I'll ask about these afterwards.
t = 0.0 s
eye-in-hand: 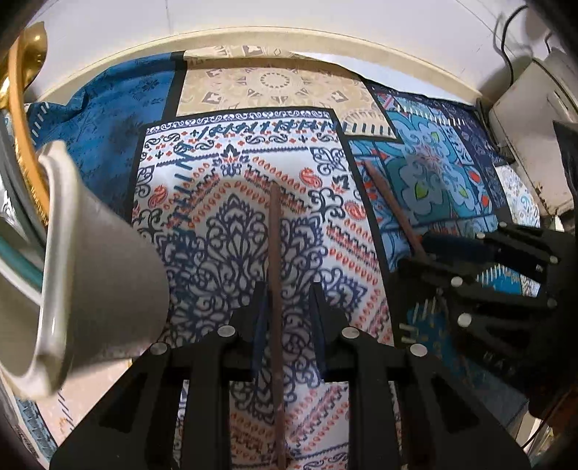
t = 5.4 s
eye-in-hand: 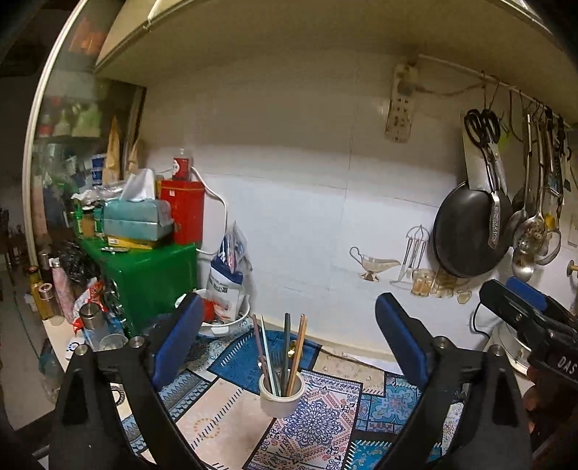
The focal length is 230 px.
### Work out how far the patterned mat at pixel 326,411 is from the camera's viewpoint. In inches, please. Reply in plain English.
Its depth is about 15.6 inches.

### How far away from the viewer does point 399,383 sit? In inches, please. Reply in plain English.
It's roughly 18.5 inches from the lens.

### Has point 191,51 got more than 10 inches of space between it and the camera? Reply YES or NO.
YES

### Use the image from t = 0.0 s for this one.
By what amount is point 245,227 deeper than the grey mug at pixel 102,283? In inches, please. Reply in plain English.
Around 3.4 inches, I think.

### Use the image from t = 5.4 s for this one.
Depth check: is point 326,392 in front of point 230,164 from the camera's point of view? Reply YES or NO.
YES

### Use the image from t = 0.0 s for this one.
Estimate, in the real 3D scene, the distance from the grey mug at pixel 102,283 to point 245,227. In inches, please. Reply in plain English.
Straight line: 3.8 inches.

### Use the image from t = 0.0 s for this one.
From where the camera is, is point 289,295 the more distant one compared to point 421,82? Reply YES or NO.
NO

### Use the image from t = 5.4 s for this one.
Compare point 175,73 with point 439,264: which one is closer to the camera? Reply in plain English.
I'd say point 439,264.

